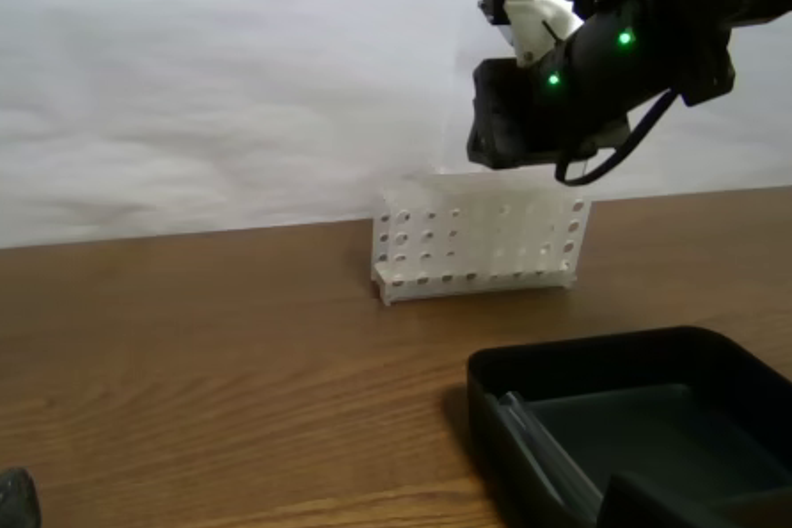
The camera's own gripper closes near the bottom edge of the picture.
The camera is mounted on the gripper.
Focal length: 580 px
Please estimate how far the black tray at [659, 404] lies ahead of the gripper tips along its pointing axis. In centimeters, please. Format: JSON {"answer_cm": 24.3}
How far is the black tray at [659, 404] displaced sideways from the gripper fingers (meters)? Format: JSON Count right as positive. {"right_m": 0.221}
